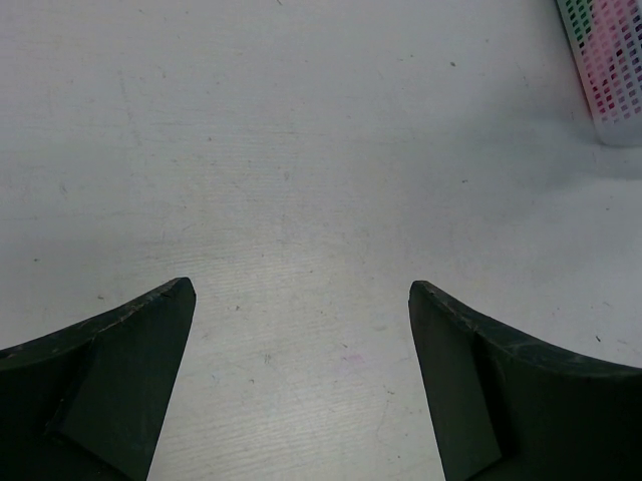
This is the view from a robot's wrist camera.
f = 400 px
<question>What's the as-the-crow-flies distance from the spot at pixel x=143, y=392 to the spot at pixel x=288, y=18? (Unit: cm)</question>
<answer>36.9cm</answer>
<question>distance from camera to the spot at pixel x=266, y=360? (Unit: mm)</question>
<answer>300mm</answer>
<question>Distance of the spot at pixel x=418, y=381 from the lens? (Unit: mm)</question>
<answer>343mm</answer>
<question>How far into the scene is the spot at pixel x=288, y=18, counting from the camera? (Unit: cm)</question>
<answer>37.3cm</answer>
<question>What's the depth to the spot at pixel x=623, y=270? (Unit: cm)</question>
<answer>47.2cm</answer>
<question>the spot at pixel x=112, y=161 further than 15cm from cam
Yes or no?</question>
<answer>yes</answer>
